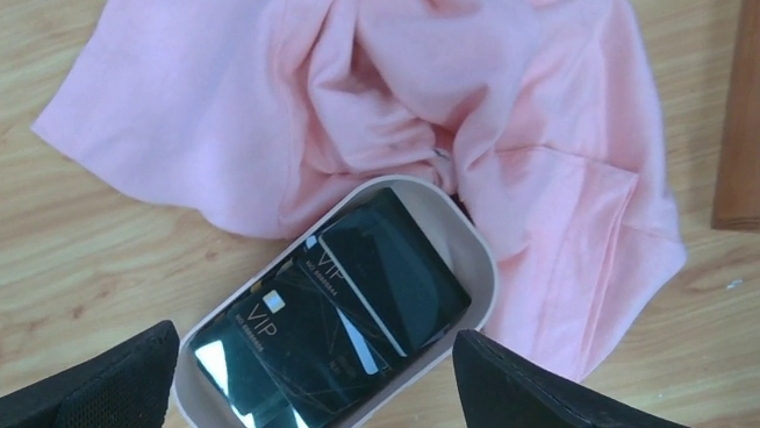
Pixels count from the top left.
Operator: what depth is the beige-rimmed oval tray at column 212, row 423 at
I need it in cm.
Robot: 29.2 cm
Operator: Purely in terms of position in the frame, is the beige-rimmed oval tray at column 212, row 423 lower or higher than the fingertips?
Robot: lower
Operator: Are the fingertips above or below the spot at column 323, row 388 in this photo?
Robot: above
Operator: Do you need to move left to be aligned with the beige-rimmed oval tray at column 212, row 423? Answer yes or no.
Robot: yes
